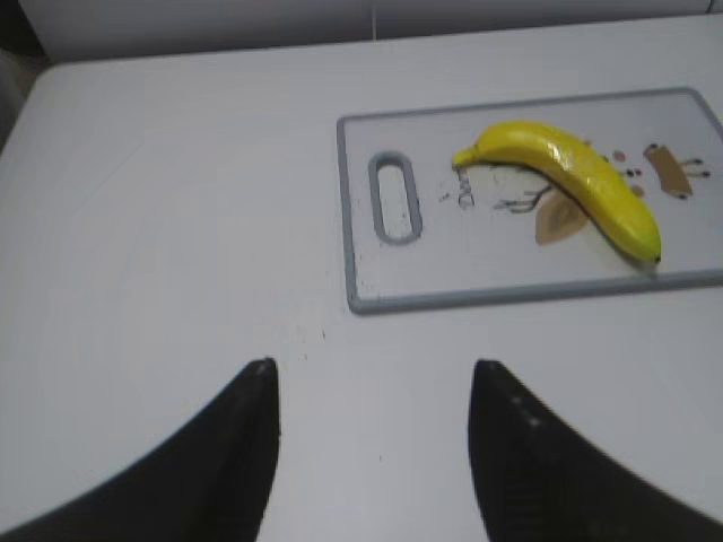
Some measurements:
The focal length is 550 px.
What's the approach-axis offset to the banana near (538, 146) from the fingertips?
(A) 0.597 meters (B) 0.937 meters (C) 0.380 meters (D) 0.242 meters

(C) 0.380 meters

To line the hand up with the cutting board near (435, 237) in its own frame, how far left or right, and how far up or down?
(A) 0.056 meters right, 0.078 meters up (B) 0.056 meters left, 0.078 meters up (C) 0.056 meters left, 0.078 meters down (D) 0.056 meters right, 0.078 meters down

(D) 0.056 meters right, 0.078 meters down

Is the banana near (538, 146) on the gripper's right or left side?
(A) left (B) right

(B) right

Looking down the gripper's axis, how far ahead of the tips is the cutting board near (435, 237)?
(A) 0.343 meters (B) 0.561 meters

(A) 0.343 meters

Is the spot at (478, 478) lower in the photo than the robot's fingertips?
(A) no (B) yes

(B) yes

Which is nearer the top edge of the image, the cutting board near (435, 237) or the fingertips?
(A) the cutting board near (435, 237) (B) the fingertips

(A) the cutting board near (435, 237)

